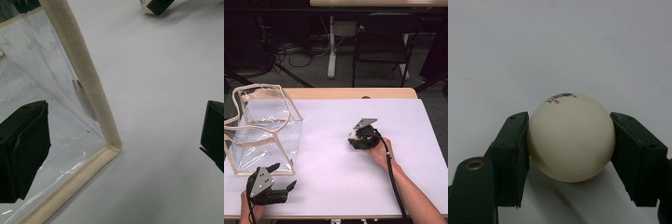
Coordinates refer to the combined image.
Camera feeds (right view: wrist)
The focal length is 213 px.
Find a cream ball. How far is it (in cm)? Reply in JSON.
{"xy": [570, 137], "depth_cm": 7.1}
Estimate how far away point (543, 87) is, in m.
0.132
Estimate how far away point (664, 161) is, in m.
0.068
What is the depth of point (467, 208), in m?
0.051
